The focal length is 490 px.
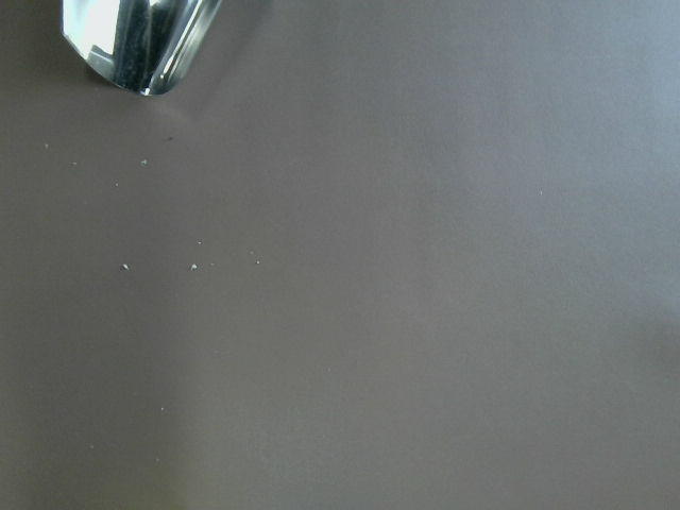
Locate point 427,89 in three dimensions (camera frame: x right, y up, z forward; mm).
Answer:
(54, 102, 306)

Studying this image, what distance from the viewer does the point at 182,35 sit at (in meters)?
0.28

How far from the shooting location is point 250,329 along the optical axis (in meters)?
0.30

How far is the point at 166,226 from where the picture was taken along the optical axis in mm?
292

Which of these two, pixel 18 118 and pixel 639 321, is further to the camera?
pixel 639 321

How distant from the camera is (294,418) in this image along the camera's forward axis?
30.2 centimetres

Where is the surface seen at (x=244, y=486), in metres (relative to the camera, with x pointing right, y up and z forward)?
(-0.059, -0.142, 0.300)

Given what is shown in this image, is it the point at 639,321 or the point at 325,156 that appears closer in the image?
the point at 325,156

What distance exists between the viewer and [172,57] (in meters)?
0.28

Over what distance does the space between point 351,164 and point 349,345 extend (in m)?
0.11

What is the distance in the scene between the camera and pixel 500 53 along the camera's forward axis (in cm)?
31.0

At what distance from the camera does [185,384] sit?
0.29 m

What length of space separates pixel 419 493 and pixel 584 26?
0.32 metres

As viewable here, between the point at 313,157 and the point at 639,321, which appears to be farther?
the point at 639,321

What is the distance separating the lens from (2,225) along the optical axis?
0.28 m

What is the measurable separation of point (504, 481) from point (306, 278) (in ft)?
0.60

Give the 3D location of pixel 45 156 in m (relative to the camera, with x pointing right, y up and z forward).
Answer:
(-0.172, 0.056, 0.285)

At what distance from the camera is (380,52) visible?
30.3 cm

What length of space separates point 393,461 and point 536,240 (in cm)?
16.7

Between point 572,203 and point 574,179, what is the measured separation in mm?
16

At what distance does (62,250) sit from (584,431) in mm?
345
